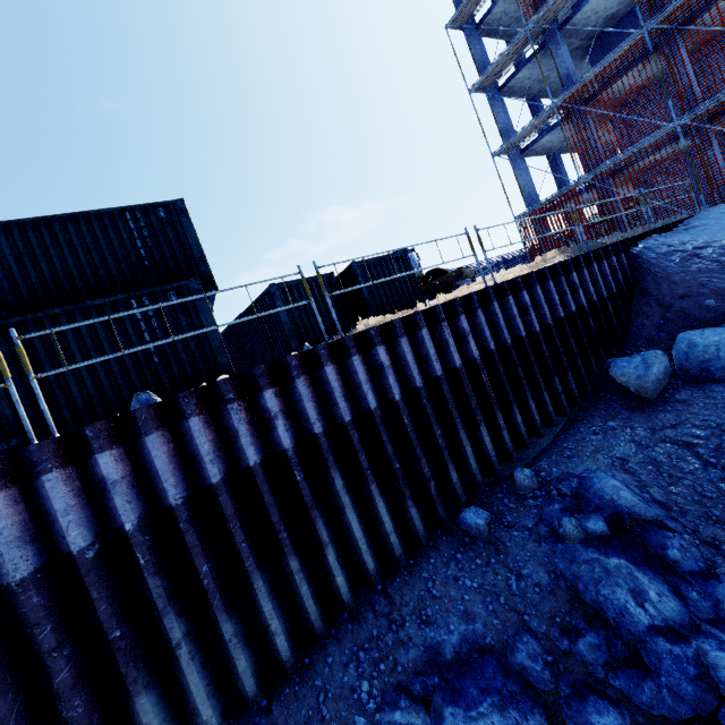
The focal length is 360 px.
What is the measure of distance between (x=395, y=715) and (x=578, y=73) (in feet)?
108

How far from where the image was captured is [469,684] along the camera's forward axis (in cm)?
425

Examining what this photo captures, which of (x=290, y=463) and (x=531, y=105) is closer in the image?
(x=290, y=463)

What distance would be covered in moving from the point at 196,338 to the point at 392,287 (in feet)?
23.4

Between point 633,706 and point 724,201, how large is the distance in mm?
18595

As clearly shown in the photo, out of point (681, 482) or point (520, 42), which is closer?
point (681, 482)

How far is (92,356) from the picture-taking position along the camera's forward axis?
24.0 feet

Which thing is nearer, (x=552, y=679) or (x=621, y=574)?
(x=552, y=679)

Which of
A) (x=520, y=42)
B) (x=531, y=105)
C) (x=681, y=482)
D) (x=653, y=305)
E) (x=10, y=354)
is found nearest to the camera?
(x=681, y=482)

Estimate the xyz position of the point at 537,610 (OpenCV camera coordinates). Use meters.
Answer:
(2.28, 3.23, 4.73)

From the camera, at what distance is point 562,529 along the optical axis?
5414 mm

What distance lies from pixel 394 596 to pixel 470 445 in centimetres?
285

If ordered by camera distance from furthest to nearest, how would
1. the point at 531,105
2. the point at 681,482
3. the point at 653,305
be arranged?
the point at 531,105, the point at 653,305, the point at 681,482

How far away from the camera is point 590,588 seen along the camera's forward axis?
468 cm

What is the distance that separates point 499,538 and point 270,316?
9123 mm

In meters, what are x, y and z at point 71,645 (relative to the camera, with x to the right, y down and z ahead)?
(-3.10, 3.01, 3.86)

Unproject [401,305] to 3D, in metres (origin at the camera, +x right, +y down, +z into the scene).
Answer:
(1.41, -2.06, 13.08)

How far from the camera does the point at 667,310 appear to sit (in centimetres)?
912

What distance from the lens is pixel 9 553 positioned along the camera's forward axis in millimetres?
3689

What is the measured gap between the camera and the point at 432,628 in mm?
4832

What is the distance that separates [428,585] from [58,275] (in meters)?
10.1

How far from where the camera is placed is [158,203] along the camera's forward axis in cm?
948

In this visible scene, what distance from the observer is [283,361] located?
5.32 meters
